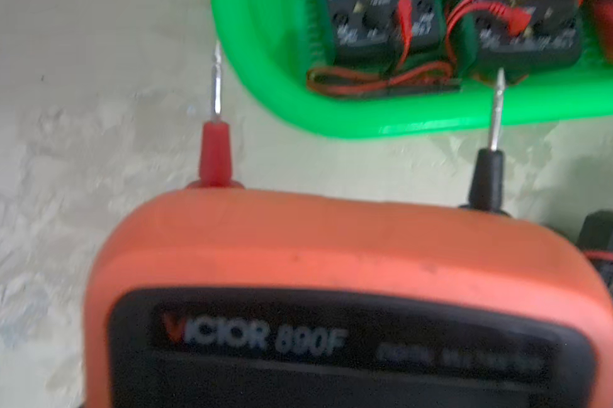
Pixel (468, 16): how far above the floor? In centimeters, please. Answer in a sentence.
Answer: It's 3.8 cm up.
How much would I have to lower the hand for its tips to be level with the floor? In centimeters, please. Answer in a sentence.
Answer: The drop is 17.4 cm.
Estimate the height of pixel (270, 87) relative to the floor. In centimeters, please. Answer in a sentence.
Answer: Its height is 9.6 cm.
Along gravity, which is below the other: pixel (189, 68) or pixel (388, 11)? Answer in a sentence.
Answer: It's pixel (189, 68).
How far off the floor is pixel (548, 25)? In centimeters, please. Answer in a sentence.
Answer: Its height is 4.6 cm.
